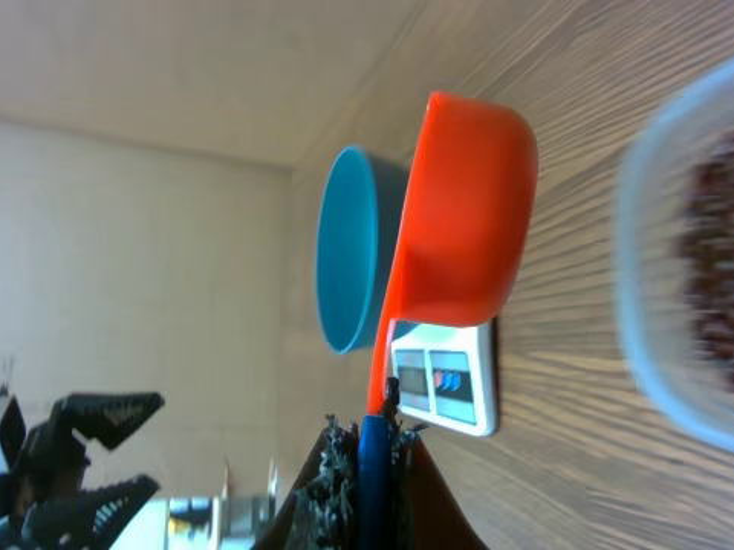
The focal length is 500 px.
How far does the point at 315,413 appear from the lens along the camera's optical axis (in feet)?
2.770

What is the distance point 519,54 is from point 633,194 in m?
0.236

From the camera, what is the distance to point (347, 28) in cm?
60.4

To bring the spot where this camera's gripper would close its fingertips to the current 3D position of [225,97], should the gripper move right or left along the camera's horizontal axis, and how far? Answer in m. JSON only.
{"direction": "left", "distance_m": 0.231}

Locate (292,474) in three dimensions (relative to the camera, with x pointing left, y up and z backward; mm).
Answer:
(145, -393, -984)

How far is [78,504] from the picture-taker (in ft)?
1.181

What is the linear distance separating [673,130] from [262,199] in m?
1.074

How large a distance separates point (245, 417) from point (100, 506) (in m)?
0.821

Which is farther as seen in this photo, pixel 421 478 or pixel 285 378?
pixel 285 378

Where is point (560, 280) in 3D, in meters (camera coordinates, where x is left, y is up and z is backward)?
(-0.122, -0.003, -0.308)

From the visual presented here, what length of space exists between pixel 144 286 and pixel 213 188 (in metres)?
0.259

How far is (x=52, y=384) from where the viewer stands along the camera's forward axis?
39.76 inches

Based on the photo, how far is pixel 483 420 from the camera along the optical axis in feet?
1.159

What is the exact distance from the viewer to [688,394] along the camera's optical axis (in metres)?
0.156

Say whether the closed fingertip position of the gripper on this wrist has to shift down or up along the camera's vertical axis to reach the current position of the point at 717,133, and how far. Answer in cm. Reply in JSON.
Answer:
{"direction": "up", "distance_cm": 8.1}

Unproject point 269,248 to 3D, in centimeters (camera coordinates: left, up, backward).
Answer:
(22.9, 6.4, -118.5)

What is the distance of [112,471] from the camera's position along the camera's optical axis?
1.058 metres

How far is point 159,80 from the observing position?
2.507 ft

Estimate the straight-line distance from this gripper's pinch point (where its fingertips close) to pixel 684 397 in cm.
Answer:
11.6

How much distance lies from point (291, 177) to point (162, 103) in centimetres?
39.2

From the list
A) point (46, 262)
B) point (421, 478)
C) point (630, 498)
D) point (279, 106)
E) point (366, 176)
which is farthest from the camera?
point (46, 262)

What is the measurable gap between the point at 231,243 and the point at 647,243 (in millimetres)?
1060

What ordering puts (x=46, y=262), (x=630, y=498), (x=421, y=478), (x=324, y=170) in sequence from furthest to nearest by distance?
(x=46, y=262)
(x=324, y=170)
(x=630, y=498)
(x=421, y=478)

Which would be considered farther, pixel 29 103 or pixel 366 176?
pixel 29 103

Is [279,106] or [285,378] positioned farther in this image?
[285,378]

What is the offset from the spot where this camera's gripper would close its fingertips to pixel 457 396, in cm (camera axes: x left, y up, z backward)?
(-6.7, -5.9, -28.7)

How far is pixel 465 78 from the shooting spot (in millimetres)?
436
